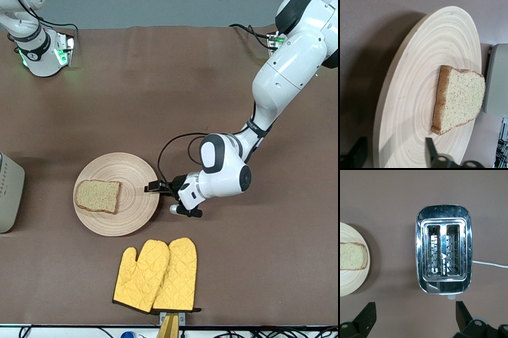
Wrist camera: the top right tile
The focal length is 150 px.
In the gripper's own frame, the toast at x=459, y=98's up/down displacement from the approach line is four centimetres up.
Depth aside, aligning with the plate at x=408, y=114 needs a move of one centimetre to the right and three centimetres up.
The left/right gap between the gripper fingers and the toast at x=459, y=98 measures eleven centimetres to the right.
The approach-axis offset between the TCP and the toast at x=459, y=98 is twelve centimetres.
The forward offset of the plate at x=408, y=114 from the gripper's fingertips along the tool axis is four centimetres.
